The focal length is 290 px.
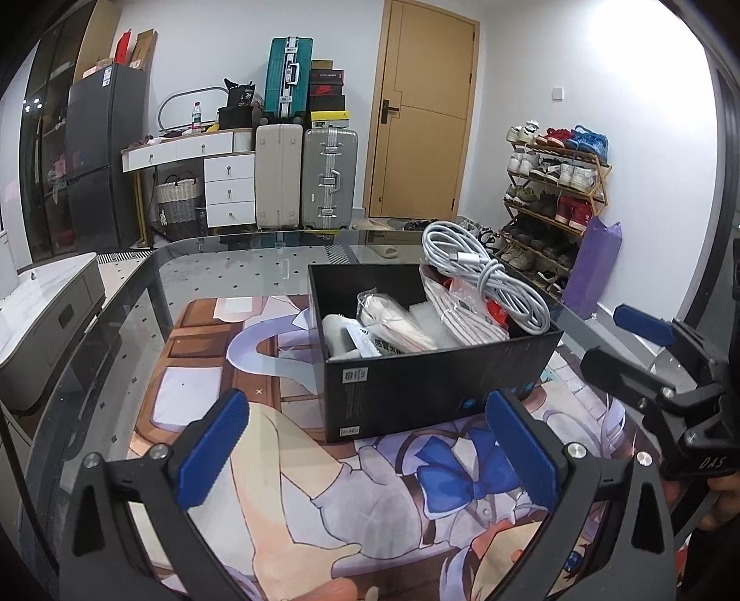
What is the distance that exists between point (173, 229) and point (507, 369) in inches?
84.77

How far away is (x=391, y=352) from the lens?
0.19 m

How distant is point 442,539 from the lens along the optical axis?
0.382ft

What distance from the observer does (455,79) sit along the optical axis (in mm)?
1824

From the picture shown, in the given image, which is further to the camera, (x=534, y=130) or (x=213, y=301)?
(x=534, y=130)

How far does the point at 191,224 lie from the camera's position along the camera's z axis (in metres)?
1.64

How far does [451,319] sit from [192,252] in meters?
0.51

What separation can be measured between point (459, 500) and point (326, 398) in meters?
0.10

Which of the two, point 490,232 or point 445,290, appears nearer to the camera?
point 445,290

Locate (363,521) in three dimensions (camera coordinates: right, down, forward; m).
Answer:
(-0.003, 0.119, 0.126)

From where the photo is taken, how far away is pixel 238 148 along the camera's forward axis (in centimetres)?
144.9

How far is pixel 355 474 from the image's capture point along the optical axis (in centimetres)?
15.3

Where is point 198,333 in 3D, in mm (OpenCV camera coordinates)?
(-169, 26, 246)

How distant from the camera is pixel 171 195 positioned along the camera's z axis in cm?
147.3

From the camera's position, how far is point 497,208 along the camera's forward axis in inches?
81.45

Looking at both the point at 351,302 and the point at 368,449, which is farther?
the point at 351,302

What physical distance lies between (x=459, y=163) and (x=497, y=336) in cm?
262.9

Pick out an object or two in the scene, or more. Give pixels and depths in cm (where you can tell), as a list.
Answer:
- shoe rack (550, 194): 138.5 cm
- glass table (115, 333)
- printed mat (287, 462): 15.4 cm
- black box (416, 393): 16.5 cm
- door (426, 110): 196.6 cm
- coiled white cable (486, 273)
